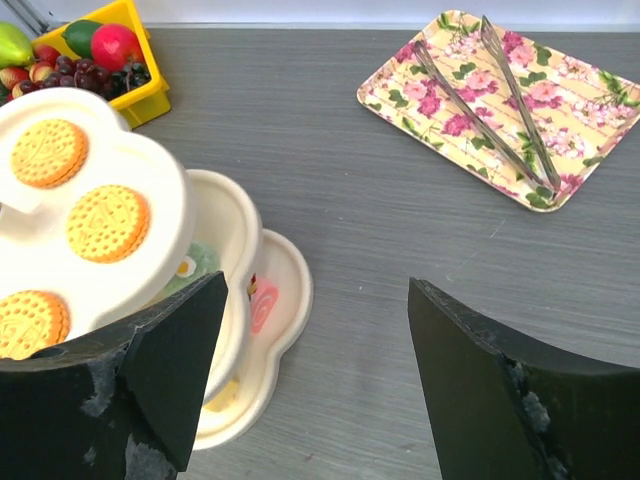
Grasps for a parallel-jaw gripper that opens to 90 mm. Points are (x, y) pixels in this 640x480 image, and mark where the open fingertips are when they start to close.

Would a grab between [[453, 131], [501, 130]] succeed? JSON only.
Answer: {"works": true}

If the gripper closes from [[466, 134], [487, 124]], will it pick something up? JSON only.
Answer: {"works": true}

